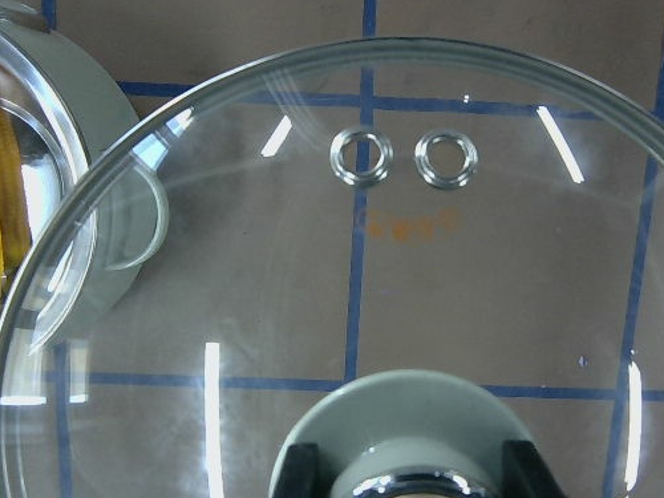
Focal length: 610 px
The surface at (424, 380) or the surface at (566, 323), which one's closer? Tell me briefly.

Pretty sure it's the surface at (424, 380).

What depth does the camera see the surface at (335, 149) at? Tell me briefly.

About 0.22 m.

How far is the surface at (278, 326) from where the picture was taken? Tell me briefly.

Estimated at 0.47 m.

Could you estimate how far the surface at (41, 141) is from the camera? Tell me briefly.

Approximately 0.45 m.

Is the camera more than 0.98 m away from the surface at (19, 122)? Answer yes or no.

no

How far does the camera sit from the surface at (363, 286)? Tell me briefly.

It's about 0.51 m away.

